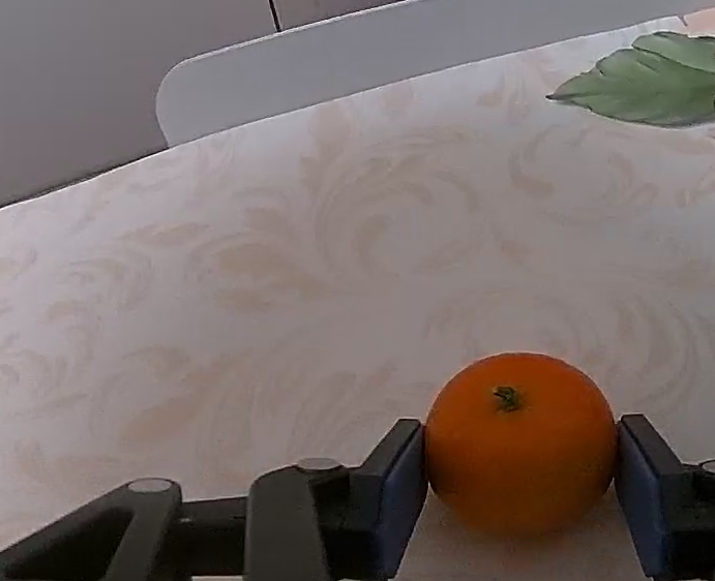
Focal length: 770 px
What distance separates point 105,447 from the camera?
Depth: 19.9 centimeters.
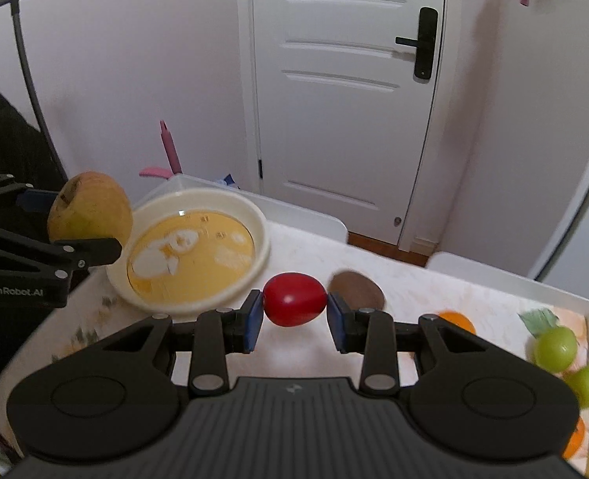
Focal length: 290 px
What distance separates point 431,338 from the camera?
Depth: 7.5 centimeters.
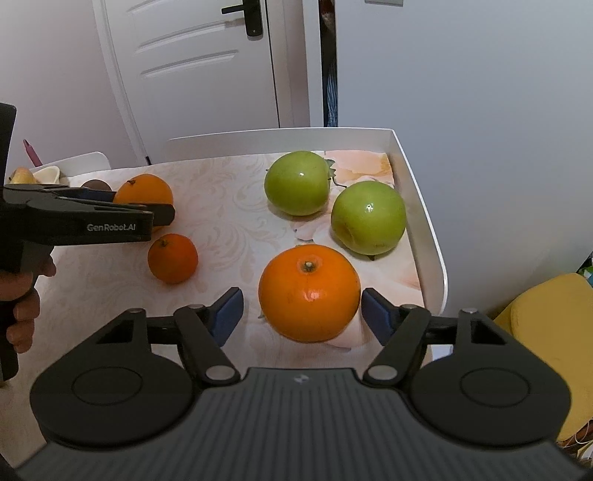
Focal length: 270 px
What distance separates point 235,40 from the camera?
Depth: 90.2 centimeters.
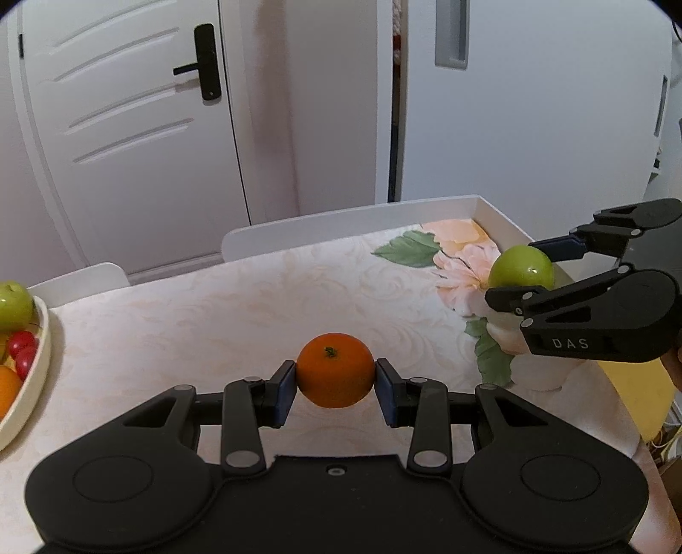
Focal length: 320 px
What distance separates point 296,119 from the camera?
Depth: 79.3 centimeters.
